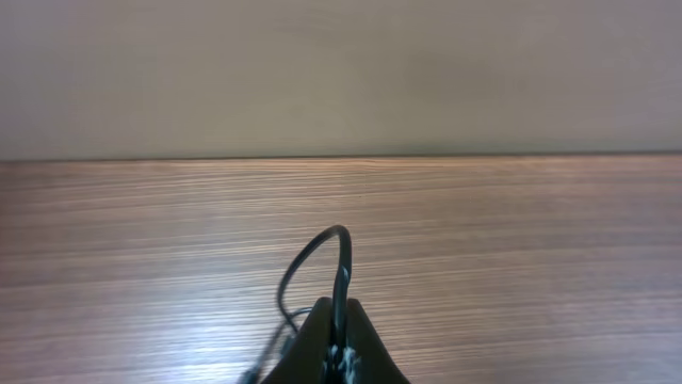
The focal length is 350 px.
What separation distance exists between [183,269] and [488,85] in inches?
11.83

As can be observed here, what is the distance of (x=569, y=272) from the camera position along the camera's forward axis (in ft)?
0.965

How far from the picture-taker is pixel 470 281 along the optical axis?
29.3cm

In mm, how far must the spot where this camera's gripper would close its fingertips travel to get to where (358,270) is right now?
207

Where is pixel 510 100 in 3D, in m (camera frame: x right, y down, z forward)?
(0.146, -0.079, 0.295)

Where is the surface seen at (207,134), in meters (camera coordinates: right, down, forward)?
(-0.125, -0.054, 0.321)

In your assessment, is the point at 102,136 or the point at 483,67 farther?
the point at 102,136

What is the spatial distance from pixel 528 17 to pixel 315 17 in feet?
0.459

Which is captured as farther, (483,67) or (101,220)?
(101,220)

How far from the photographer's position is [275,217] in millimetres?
323

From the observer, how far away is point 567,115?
0.314 meters

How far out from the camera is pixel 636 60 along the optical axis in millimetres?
261

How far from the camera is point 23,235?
31.9 cm

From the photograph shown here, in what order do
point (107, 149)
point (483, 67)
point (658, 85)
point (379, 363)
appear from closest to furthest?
point (379, 363)
point (483, 67)
point (658, 85)
point (107, 149)

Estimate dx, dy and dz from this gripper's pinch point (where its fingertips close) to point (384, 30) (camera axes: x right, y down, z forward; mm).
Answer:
(30, -143, 136)

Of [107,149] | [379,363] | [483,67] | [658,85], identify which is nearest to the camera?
[379,363]

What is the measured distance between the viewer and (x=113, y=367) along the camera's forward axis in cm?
26.6

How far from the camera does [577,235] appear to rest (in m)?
0.310

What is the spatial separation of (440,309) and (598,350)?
0.404ft

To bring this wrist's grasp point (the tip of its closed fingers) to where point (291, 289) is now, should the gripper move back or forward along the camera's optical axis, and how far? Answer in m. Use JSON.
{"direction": "forward", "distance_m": 0.197}

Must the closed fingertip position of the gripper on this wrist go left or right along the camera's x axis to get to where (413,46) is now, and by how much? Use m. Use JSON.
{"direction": "right", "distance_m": 0.052}

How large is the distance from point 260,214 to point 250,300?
0.078 metres

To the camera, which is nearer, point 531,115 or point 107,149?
point 531,115

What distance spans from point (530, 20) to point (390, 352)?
25.8 cm

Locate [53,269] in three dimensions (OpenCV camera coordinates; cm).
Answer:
(-25.6, 6.8, 30.3)

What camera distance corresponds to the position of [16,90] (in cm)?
26.4

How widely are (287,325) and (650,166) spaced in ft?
1.255
